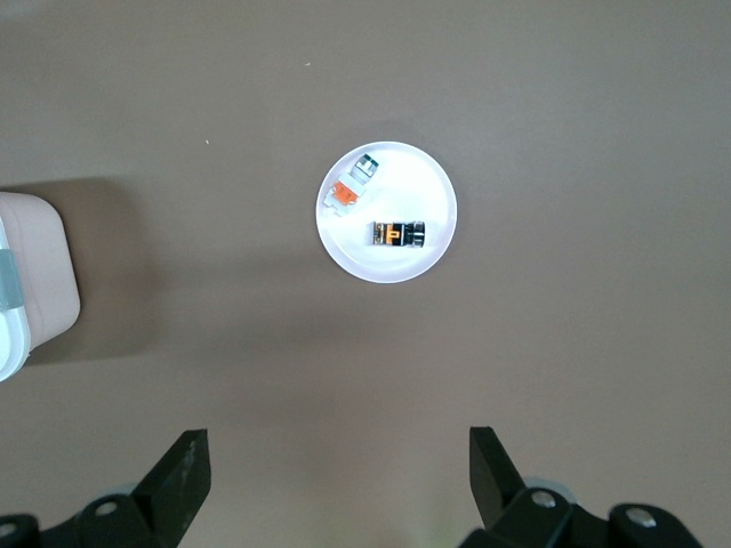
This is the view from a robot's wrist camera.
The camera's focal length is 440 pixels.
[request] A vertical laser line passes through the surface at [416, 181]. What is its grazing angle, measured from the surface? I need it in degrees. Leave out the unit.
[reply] 84
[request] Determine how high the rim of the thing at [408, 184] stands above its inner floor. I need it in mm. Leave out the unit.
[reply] 12
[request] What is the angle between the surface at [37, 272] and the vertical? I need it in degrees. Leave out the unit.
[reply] 11
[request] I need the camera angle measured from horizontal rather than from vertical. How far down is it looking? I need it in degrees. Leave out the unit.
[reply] 80
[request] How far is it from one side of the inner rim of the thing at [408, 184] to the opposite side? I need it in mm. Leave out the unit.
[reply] 173
